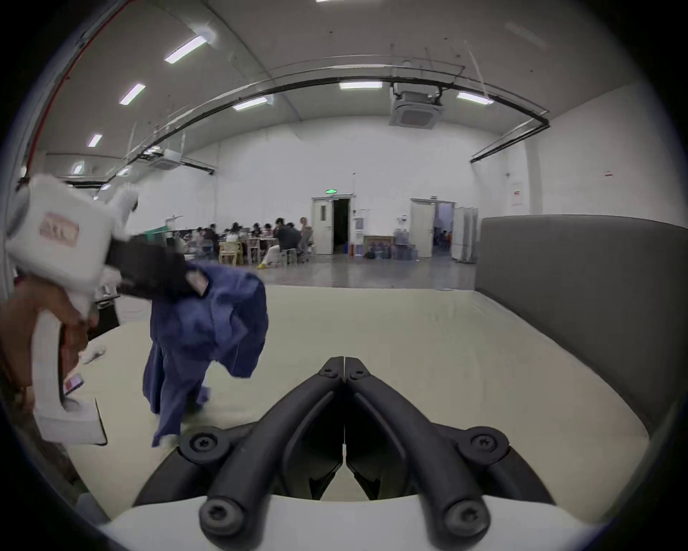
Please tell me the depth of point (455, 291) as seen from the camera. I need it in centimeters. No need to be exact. 120
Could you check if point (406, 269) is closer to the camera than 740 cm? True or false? true
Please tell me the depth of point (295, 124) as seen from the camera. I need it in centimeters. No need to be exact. 588
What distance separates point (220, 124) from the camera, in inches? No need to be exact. 212
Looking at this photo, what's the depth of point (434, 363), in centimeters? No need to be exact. 53
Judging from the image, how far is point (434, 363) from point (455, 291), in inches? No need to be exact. 33
